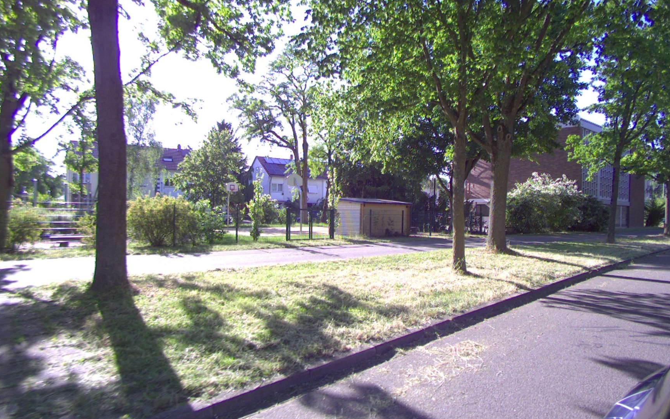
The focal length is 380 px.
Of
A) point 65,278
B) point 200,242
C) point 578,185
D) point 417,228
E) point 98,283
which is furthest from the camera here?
point 578,185

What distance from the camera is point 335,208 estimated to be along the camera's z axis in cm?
1990

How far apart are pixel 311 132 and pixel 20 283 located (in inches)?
365

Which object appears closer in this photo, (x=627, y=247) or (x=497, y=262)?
(x=497, y=262)

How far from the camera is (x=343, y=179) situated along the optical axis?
128ft

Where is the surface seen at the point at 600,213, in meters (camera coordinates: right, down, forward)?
(23.68, 0.33, 35.20)

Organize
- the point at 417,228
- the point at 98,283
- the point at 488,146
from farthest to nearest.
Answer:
the point at 417,228 → the point at 488,146 → the point at 98,283

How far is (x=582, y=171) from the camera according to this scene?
3724 centimetres

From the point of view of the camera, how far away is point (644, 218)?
48.7m

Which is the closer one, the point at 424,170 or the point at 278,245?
the point at 278,245

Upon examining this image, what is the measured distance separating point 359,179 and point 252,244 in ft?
94.1

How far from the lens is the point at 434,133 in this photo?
24806 millimetres

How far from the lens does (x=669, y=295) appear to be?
7828 millimetres

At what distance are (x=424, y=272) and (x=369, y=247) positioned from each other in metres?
6.26

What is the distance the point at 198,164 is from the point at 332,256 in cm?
2811

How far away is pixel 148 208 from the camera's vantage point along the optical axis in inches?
539

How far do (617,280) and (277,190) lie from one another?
50728 mm

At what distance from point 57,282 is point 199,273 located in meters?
2.55

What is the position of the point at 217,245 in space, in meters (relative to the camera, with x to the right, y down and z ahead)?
(-4.33, 1.28, 13.93)

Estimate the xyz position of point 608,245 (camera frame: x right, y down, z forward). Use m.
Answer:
(12.77, 1.64, 18.43)

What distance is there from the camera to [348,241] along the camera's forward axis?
17.2 metres

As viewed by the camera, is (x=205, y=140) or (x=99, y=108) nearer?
(x=99, y=108)

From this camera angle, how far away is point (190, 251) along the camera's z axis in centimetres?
1232
